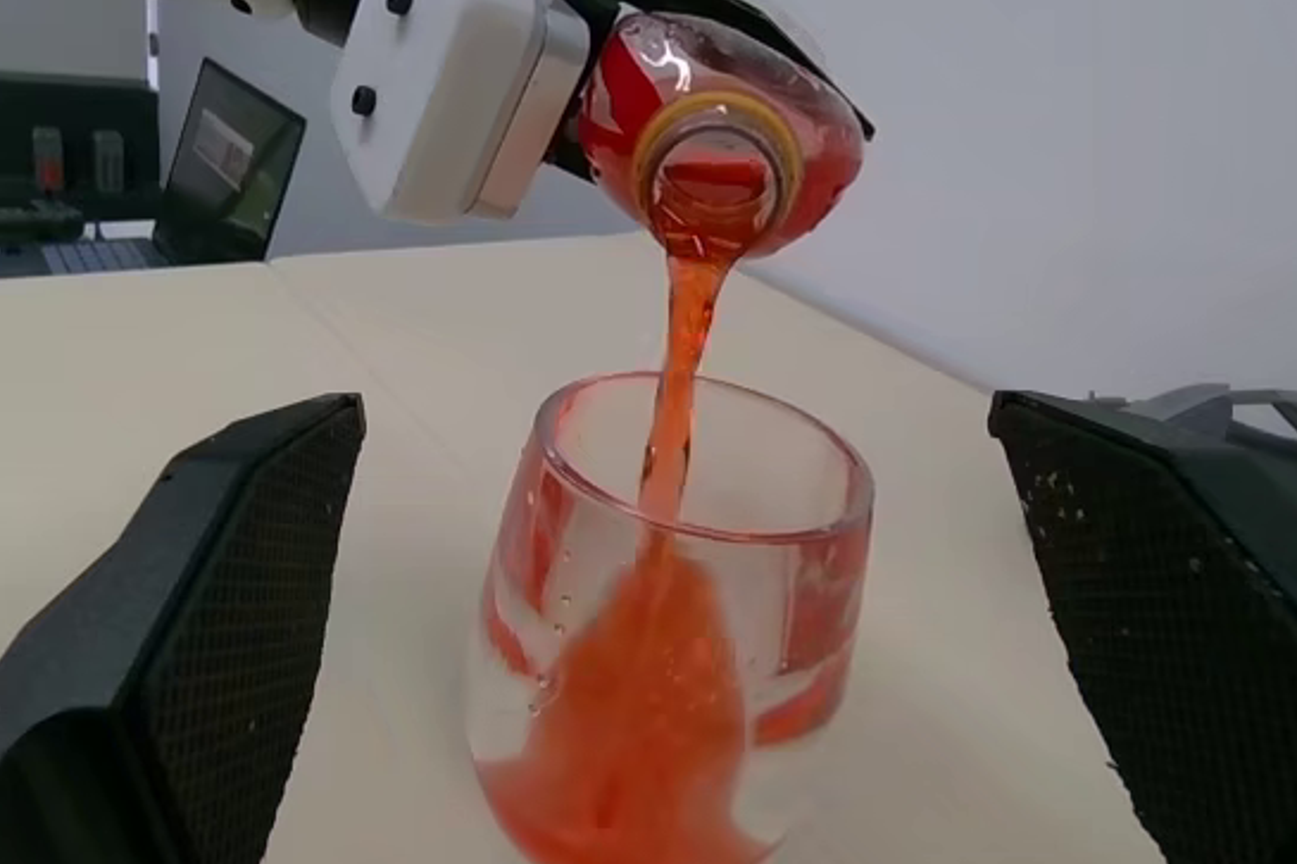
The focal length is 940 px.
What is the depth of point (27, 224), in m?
0.911
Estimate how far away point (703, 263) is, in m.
0.182
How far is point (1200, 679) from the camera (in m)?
0.069
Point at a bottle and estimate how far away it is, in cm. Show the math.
Position in the image: (722, 144)
Edge pixels: (657, 236), (766, 49)
Size in the image = √((766 - 657)² + (236 - 49)²) = 216 px
Actual size ≈ 4.0 cm
Depth = focal length · actual size / size in the image = 940 · 4.0 / 216 = 17.4 cm
